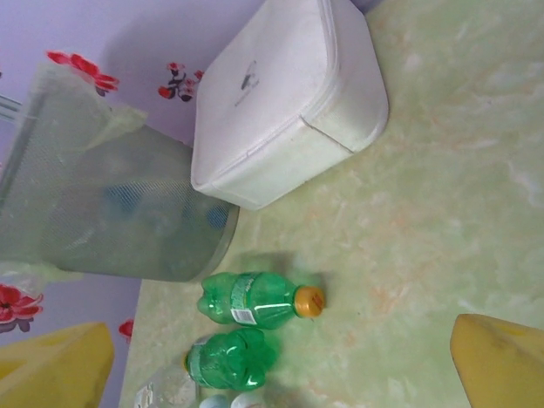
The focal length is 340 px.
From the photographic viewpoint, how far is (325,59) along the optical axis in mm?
315

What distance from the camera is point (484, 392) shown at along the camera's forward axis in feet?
0.26

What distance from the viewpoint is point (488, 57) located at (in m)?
0.29

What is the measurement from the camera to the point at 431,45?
339mm

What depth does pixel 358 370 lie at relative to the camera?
298 millimetres

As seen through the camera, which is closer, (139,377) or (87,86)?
(87,86)

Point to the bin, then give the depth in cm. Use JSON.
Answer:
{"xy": [125, 212], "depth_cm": 41.1}

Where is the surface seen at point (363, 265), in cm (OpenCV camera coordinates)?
(8.9, 5.9, 32.6)

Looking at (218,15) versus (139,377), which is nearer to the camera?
(218,15)

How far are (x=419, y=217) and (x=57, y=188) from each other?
1.185ft

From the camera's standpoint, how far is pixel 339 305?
0.33 metres

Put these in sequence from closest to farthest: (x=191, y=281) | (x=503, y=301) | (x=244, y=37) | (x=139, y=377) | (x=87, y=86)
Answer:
(x=503, y=301)
(x=87, y=86)
(x=244, y=37)
(x=191, y=281)
(x=139, y=377)

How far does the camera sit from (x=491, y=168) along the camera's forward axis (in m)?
0.26

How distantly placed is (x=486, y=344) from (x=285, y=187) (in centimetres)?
35.3

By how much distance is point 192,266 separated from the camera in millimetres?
506

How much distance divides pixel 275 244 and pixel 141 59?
0.40m

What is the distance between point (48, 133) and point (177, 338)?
0.36 m

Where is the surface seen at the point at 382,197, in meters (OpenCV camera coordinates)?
(0.108, -0.006, 0.332)
